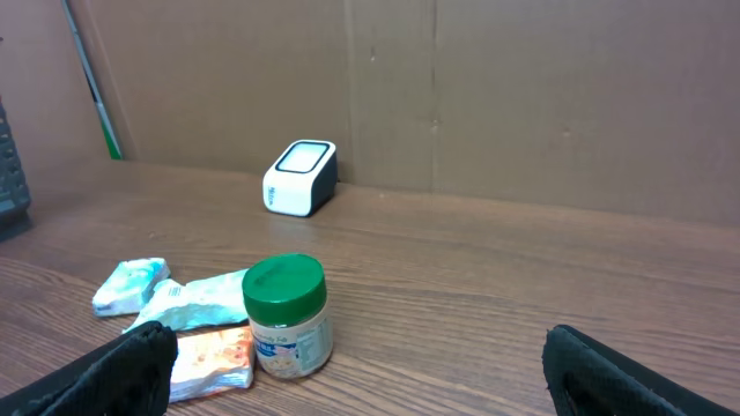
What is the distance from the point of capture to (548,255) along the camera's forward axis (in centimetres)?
45.4

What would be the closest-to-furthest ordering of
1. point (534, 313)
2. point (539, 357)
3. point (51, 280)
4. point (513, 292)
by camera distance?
1. point (539, 357)
2. point (534, 313)
3. point (513, 292)
4. point (51, 280)

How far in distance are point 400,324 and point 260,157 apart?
535 mm

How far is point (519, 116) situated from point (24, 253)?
0.737m

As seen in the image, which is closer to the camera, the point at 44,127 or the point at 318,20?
the point at 318,20

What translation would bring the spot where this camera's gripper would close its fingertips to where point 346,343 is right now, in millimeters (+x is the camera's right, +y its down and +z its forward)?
(-19, 91, 249)

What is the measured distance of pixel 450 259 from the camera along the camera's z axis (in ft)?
1.509

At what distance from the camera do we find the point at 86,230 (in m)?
0.581

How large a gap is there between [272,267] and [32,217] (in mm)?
592

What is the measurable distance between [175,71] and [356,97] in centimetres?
43.2

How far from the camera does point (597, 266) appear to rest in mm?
430

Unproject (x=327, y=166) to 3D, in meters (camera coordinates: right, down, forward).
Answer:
(-0.062, -0.063, 0.603)

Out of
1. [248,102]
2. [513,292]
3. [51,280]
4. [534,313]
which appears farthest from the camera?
[248,102]

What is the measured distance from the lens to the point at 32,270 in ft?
1.587

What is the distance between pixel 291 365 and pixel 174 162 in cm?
77.8

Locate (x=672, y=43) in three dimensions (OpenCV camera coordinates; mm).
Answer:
(370, -198, 450)

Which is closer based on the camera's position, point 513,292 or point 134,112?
point 513,292

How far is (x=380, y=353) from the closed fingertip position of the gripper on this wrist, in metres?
0.256

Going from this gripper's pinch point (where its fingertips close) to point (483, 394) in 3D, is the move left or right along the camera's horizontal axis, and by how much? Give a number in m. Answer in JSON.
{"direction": "right", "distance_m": 0.091}

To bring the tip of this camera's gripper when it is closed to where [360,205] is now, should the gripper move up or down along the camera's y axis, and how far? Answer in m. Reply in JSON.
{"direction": "up", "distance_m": 0.037}

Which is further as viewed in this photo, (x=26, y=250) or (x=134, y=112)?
(x=134, y=112)

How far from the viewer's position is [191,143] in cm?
86.4

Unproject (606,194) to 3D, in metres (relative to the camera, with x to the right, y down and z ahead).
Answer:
(0.352, -0.017, 0.546)

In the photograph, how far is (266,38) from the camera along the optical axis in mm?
666

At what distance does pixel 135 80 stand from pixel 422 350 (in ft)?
2.911

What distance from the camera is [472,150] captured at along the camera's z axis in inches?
23.50

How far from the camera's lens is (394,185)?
676mm
